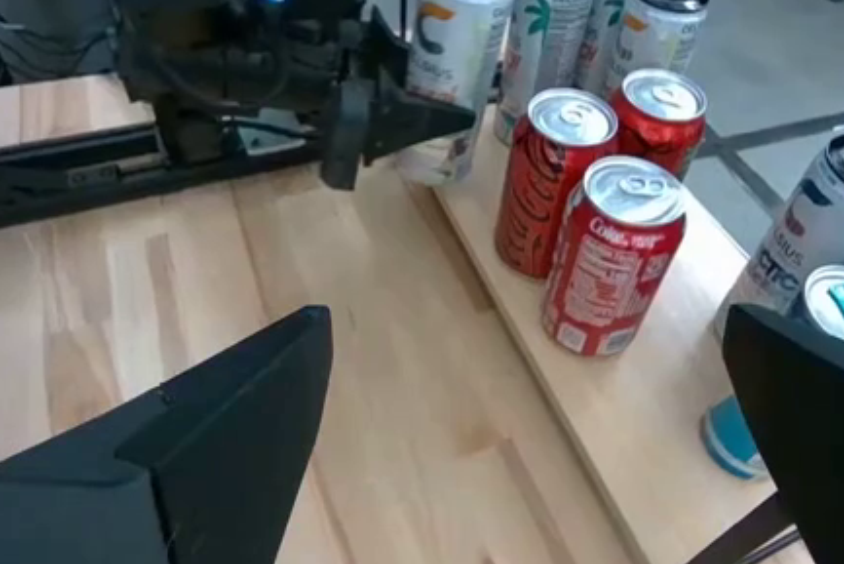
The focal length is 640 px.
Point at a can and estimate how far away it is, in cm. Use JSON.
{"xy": [624, 227], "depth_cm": 32.4}
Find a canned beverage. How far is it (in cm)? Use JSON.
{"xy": [568, 129], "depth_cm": 37.0}
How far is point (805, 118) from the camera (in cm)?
220.0
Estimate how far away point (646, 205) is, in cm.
33.0
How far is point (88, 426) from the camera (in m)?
0.066
